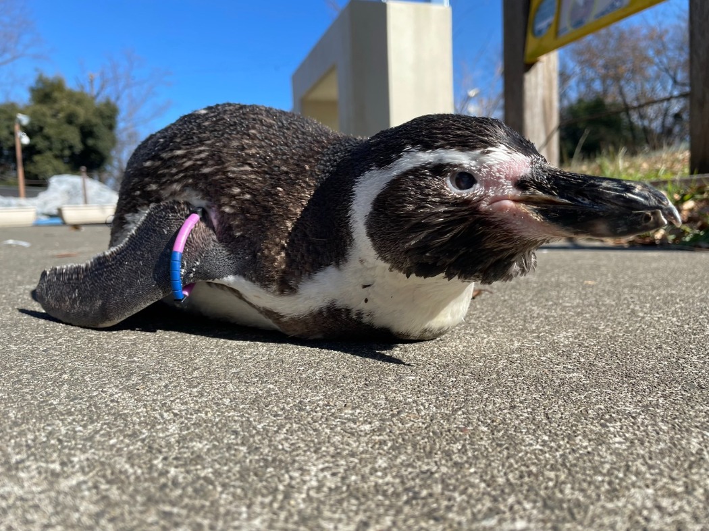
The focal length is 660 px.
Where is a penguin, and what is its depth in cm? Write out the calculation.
Location: (337, 222)
Opposite edges: (44, 272), (664, 198)
Apparent size = sqrt((664 - 44)**2 + (272 - 198)**2) = 624 px
Actual size ~ 33.0 cm
Distance from the camera = focal length * actual size / apparent size = 660 * 33.0 / 624 = 34.9 cm
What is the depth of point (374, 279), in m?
0.342
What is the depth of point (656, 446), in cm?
24.8
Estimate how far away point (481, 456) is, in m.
0.244
